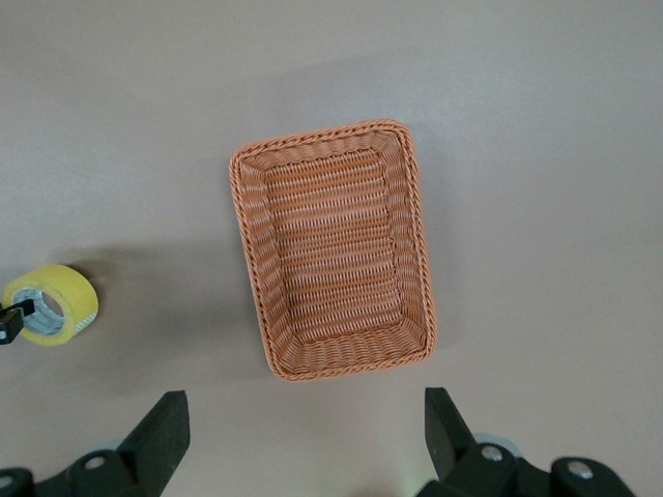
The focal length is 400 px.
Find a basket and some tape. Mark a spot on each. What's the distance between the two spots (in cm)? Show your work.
Basket: pixel (332, 250), depth ≈ 60.2 cm
Tape: pixel (52, 302), depth ≈ 57.6 cm
Offset across the image ≈ 41.3 cm
Depth offset = 60.2 − 57.6 = 2.6 cm
Total distance = √(offset across the image² + depth offset²) = √(41.3² + 2.6²) = 41.4 cm
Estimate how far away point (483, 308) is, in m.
0.62
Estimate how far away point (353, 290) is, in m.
0.61
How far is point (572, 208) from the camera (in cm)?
58.7
